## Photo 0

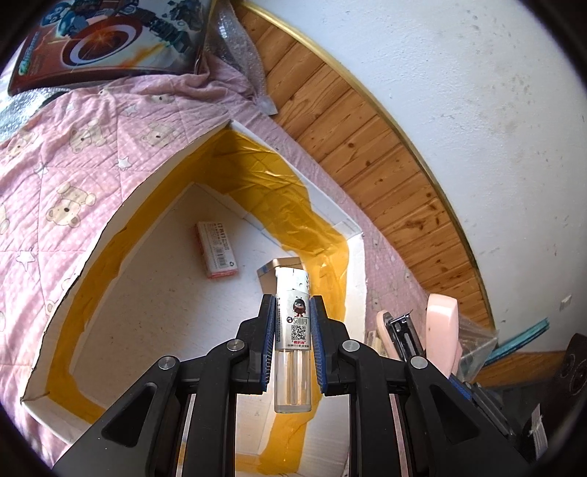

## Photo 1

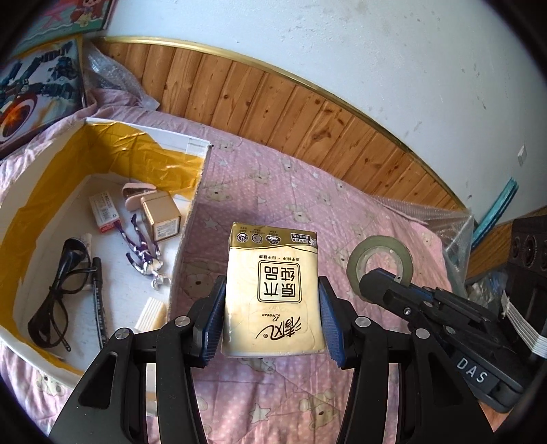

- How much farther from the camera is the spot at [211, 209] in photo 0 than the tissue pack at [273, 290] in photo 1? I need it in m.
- 0.194 m
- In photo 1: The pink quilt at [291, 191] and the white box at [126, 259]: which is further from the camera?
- the pink quilt
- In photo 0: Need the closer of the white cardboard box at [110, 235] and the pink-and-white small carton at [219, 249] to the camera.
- the white cardboard box
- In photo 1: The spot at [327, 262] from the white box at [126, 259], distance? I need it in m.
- 0.335 m
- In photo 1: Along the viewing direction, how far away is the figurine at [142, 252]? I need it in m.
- 0.233 m
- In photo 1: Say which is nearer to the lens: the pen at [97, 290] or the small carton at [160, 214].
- the pen
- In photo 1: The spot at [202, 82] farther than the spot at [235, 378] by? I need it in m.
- 0.271 m
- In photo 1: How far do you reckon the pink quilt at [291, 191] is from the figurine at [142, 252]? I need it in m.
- 0.354 m
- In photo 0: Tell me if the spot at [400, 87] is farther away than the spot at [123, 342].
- yes
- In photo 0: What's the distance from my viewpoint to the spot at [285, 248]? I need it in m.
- 0.349 m
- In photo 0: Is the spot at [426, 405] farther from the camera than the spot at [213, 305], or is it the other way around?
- the spot at [213, 305]
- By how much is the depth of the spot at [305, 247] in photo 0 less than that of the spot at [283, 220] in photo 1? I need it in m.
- 0.074 m
